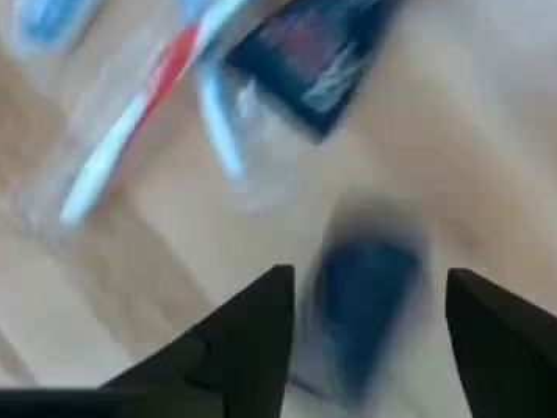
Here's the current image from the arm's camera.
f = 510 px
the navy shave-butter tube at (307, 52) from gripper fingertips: 98 millimeters.
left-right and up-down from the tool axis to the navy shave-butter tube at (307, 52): Left by 16 millimeters / up by 42 millimeters.
